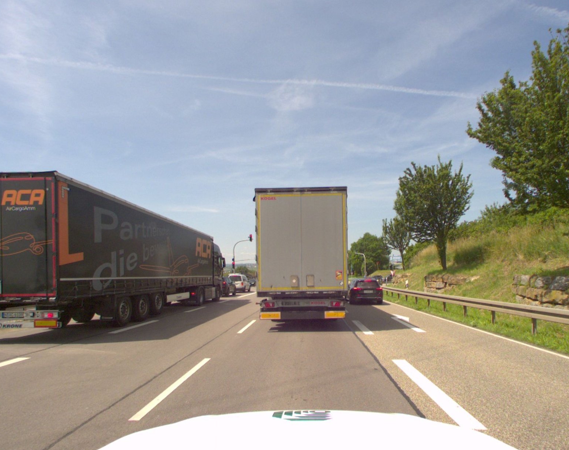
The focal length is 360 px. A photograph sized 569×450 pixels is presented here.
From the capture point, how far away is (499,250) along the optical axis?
19880mm

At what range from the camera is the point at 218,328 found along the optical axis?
1039cm

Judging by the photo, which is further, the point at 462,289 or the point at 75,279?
the point at 462,289

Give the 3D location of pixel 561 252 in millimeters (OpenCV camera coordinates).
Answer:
(11724, 1157, 14677)

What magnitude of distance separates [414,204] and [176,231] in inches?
561

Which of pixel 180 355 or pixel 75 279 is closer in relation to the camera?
pixel 180 355

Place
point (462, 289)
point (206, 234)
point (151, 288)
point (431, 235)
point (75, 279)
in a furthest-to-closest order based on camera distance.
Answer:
point (431, 235) → point (206, 234) → point (462, 289) → point (151, 288) → point (75, 279)

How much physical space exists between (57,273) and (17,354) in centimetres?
187

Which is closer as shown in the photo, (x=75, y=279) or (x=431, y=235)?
(x=75, y=279)

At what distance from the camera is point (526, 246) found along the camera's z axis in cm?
1708

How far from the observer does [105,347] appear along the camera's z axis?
7866mm

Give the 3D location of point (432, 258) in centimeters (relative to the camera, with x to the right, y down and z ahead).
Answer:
(1270, 289, 3016)

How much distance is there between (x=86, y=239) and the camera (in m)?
9.42

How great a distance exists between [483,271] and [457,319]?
9.00 metres

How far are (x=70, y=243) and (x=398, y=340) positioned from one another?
8.07 meters

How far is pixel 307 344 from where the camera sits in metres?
7.82

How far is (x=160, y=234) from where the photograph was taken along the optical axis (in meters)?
14.2

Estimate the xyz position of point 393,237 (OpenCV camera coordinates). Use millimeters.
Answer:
(10608, 1305, 34378)

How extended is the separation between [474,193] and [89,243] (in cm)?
2051

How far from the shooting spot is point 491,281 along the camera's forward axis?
55.7 ft

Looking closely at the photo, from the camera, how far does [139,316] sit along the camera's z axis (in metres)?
12.2

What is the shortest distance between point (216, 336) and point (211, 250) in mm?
12602

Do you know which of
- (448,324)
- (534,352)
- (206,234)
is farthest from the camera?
(206,234)
